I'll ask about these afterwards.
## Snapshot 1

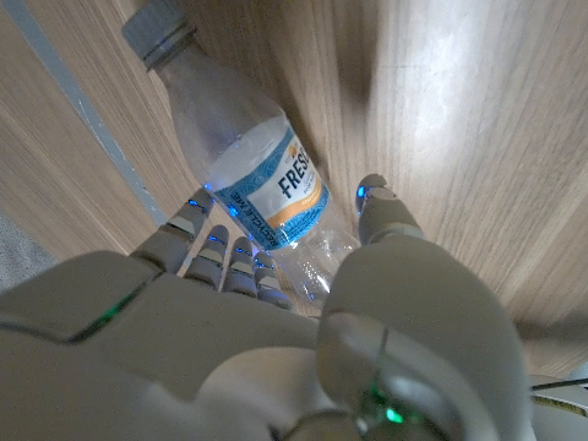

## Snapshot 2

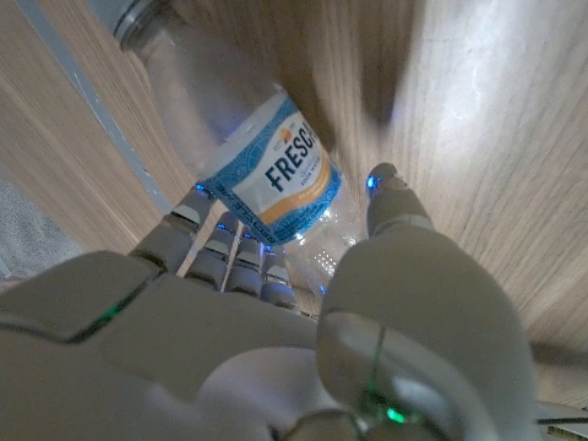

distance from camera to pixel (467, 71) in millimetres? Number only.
125

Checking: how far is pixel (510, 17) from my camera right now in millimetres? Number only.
109

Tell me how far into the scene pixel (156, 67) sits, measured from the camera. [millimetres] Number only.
120

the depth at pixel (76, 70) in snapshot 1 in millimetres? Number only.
196

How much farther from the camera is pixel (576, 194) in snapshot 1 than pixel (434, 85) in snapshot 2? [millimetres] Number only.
40

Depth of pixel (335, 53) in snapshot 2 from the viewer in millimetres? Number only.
138

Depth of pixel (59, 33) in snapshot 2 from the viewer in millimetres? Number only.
181

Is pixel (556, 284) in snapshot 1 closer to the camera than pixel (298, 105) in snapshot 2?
nope

